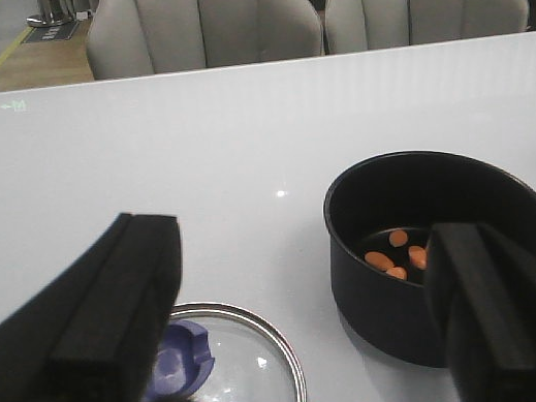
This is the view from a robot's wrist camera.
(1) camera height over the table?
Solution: The camera is at 13.1 in.
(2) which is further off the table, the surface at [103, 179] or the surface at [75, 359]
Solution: It's the surface at [75, 359].
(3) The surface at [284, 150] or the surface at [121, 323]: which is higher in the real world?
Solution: The surface at [121, 323] is higher.
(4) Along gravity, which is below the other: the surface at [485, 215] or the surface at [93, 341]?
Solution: The surface at [485, 215] is lower.
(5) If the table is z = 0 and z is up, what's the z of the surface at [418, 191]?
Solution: Its height is 2.0 in.
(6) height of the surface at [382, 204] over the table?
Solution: It's 1.5 in up.
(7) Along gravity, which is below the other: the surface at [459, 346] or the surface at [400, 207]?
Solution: It's the surface at [400, 207].
